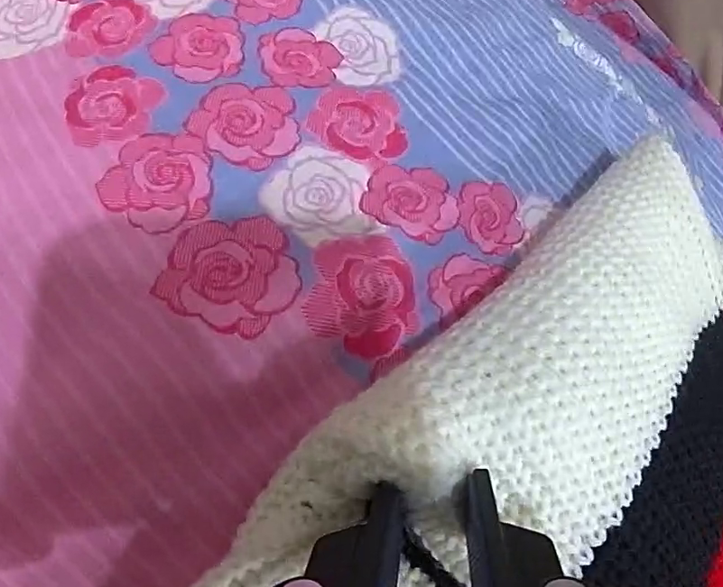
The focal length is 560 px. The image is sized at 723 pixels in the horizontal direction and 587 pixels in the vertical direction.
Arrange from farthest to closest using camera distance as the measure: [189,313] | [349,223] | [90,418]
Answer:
1. [349,223]
2. [189,313]
3. [90,418]

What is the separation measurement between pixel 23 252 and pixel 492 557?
5.10 inches

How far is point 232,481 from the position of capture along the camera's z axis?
0.407 feet

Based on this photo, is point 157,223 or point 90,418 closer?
point 90,418

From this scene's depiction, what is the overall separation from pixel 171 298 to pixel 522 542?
10.0cm

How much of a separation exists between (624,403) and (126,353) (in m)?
0.134

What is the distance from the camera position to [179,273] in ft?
0.456

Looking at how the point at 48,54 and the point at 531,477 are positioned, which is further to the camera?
the point at 48,54

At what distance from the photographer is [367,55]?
0.664 feet

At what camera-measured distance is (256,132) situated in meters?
0.167

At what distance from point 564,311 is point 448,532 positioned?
68 millimetres

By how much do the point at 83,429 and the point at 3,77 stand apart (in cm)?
11.5

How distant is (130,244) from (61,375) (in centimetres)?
3.9

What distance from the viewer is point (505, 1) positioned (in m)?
0.266

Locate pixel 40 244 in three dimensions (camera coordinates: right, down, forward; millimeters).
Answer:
(-84, -14, 127)

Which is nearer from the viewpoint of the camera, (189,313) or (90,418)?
(90,418)

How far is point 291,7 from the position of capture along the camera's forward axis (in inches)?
7.78

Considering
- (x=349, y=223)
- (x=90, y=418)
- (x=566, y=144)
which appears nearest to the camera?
(x=90, y=418)

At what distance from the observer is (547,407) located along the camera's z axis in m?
0.129

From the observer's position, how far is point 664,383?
15.7 cm

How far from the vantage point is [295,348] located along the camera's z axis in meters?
0.144

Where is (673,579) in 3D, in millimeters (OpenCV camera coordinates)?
(91, 83, 129)

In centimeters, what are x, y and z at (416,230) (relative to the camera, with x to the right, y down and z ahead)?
(1.7, -2.0, 17.6)
